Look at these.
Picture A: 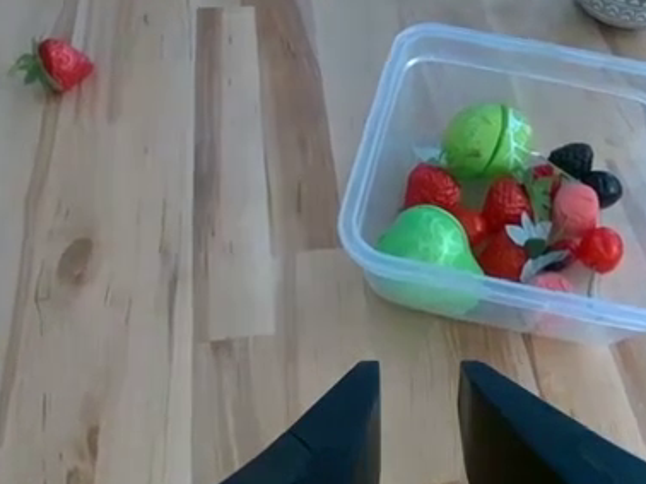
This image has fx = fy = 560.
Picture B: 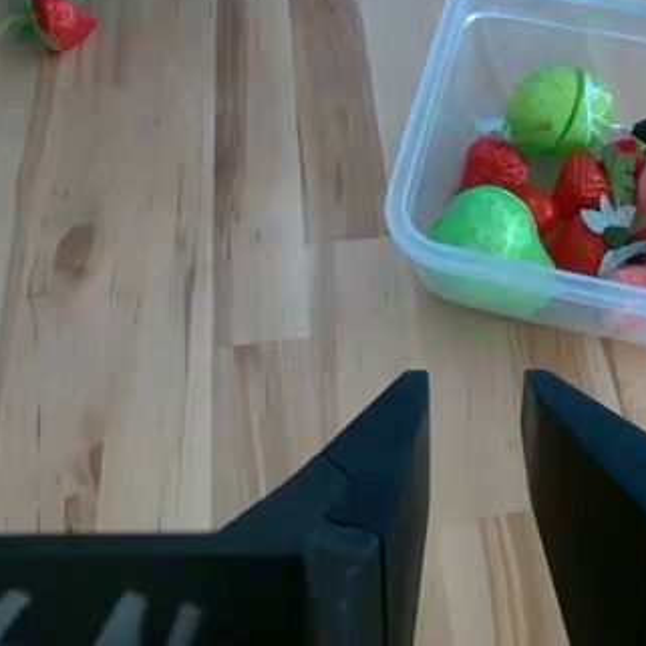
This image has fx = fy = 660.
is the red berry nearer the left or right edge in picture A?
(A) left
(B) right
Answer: (B) right
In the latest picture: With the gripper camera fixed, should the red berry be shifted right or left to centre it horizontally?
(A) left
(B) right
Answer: (A) left
